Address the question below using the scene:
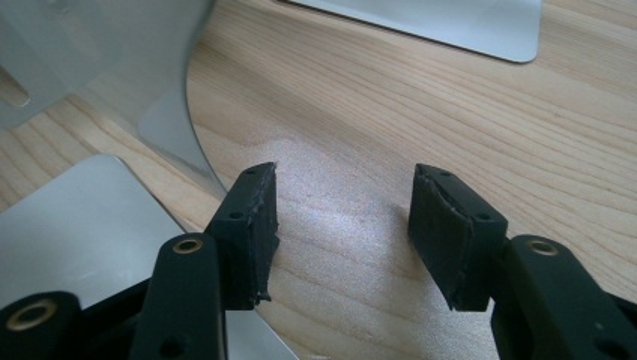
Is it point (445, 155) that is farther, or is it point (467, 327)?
point (445, 155)

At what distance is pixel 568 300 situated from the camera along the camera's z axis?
5.1cm

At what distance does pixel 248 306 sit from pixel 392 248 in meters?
0.053

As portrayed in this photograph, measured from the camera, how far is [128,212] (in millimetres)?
112

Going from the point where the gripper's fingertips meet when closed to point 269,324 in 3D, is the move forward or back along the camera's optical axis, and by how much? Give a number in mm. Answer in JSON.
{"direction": "back", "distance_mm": 18}

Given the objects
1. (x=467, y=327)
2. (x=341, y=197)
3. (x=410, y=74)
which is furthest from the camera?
(x=410, y=74)

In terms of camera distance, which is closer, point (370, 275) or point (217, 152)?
point (370, 275)

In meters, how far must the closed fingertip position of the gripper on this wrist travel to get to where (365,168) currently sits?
0.016

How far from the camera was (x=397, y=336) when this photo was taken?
0.093m

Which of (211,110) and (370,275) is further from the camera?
(211,110)

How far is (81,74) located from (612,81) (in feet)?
0.764

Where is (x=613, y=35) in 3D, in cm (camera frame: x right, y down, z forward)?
(14.6, -7.1, 16.1)

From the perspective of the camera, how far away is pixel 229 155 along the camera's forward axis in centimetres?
12.3

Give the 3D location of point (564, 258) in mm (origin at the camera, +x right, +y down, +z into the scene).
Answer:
(46, 15, 61)

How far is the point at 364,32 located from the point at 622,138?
117 millimetres

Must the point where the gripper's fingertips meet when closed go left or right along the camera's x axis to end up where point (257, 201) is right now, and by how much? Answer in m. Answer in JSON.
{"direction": "left", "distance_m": 0.023}

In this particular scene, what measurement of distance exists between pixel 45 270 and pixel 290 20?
0.144 meters

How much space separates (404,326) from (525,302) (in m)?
0.046

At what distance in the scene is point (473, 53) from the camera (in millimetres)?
153

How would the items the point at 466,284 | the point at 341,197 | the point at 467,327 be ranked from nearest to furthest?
the point at 466,284 < the point at 467,327 < the point at 341,197

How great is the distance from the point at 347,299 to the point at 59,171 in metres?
0.113

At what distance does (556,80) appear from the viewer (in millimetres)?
145

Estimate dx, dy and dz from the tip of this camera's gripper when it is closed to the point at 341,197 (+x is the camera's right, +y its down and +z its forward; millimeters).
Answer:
(0, 0, 3)

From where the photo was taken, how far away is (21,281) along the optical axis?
3.80 inches

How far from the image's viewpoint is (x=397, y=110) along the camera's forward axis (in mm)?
135

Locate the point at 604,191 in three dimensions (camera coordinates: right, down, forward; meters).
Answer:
(0.104, 0.004, 0.117)

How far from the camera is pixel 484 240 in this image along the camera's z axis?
2.60 inches
